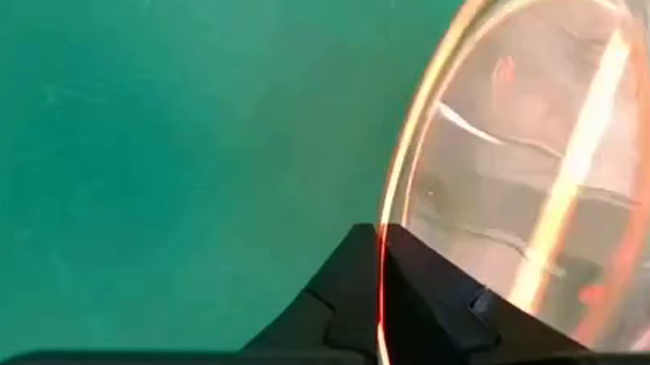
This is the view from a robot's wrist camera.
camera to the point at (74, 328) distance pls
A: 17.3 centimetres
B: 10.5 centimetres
A: 17.3 centimetres

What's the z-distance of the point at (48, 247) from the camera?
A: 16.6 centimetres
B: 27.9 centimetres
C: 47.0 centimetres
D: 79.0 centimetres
A: 16.6 centimetres

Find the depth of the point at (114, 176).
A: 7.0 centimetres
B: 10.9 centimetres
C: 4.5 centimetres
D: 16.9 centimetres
D: 16.9 centimetres

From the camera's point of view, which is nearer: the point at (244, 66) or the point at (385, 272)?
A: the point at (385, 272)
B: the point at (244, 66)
A: the point at (385, 272)

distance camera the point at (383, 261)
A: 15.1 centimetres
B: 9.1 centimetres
B: 9.1 centimetres

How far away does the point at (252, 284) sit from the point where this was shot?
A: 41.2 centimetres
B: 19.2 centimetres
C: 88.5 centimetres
B: 19.2 centimetres

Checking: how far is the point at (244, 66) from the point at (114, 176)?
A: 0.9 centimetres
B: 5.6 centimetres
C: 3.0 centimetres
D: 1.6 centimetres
B: 5.6 centimetres

